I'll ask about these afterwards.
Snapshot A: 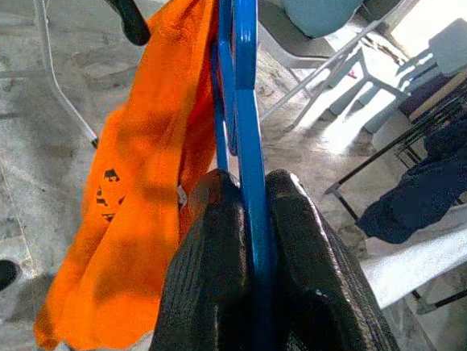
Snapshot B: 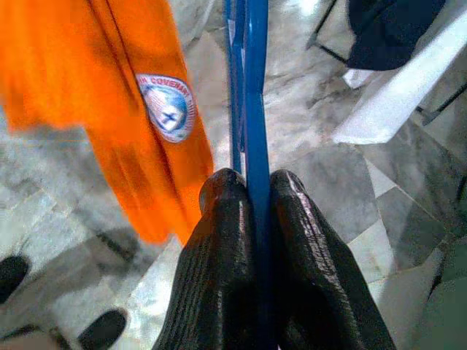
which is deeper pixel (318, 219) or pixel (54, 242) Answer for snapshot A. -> pixel (54, 242)
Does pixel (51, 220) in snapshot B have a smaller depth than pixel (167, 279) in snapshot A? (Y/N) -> N
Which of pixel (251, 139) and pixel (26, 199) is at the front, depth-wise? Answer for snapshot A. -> pixel (251, 139)
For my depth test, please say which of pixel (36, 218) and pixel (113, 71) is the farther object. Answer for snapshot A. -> pixel (113, 71)
